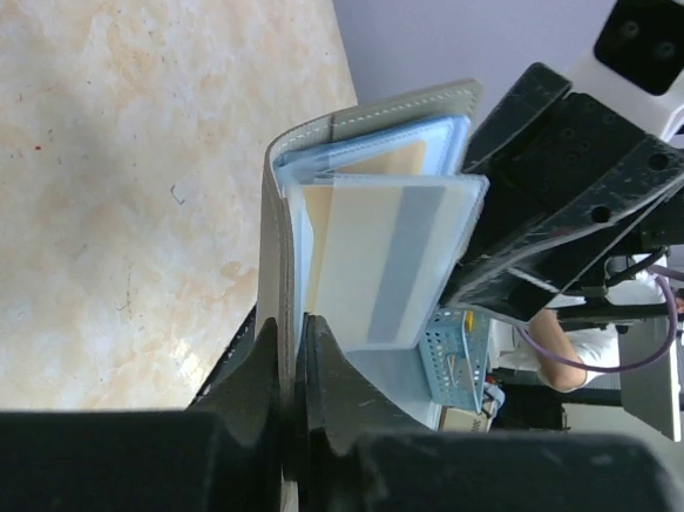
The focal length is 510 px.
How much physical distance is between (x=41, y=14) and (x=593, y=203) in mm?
283

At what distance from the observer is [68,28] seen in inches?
10.47

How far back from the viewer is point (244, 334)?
1.337ft

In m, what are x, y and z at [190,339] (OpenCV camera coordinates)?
(-0.107, 0.059, 0.349)

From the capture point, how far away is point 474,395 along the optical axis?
0.895 meters

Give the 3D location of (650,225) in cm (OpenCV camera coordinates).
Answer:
(17.9, -1.8, 31.0)

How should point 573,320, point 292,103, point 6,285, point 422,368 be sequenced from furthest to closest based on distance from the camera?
point 422,368 → point 573,320 → point 292,103 → point 6,285

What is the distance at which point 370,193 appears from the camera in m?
0.157

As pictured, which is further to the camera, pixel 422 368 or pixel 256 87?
pixel 422 368

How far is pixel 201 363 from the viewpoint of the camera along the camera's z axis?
14.04 inches

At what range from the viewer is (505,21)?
2.127ft

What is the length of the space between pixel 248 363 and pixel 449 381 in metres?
0.839

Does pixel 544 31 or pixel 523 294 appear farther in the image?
pixel 544 31

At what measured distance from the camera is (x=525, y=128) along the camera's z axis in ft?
0.810

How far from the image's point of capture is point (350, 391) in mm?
90

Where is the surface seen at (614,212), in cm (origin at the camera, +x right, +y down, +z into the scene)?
(11.4, -1.8, 22.3)

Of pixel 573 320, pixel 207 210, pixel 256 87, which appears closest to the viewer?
pixel 207 210

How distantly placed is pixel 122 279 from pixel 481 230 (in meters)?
0.205

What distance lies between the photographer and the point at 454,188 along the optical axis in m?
0.163

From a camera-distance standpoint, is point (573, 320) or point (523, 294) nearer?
point (523, 294)

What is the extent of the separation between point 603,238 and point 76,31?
29.2 centimetres

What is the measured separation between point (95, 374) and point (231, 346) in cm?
13.3

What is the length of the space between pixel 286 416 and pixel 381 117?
0.104 metres
